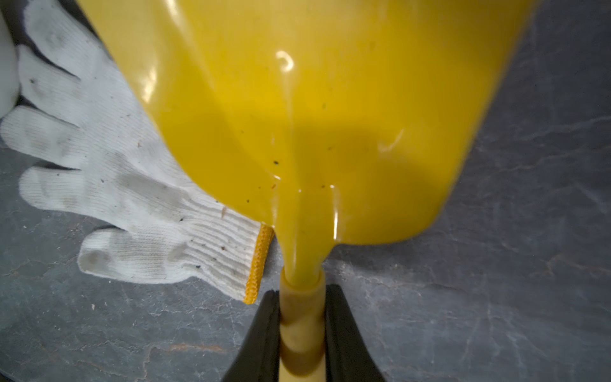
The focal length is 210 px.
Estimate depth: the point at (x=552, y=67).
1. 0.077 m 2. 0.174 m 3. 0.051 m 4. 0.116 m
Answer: 1
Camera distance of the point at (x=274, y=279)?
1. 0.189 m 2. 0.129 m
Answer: 2
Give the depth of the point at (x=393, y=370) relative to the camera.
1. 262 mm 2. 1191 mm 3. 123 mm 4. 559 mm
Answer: 3
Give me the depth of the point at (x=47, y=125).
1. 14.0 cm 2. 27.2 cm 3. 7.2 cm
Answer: 1
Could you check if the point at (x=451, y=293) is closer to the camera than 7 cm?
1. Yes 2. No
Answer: 2
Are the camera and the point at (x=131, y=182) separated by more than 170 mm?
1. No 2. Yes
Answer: 1
